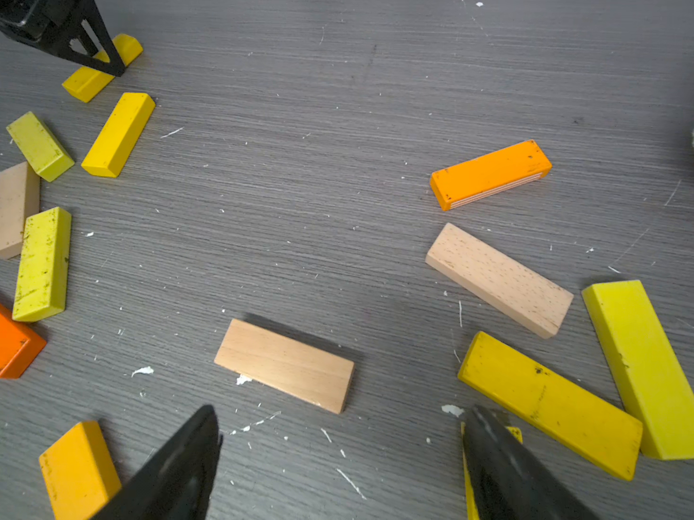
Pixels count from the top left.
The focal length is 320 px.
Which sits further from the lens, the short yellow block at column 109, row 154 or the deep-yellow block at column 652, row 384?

the short yellow block

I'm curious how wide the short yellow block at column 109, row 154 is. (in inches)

around 1.4 in

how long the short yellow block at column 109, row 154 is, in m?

around 0.094 m

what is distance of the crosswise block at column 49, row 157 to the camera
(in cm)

around 31.1 cm

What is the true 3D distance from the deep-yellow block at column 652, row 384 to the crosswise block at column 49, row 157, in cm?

around 50.4 cm

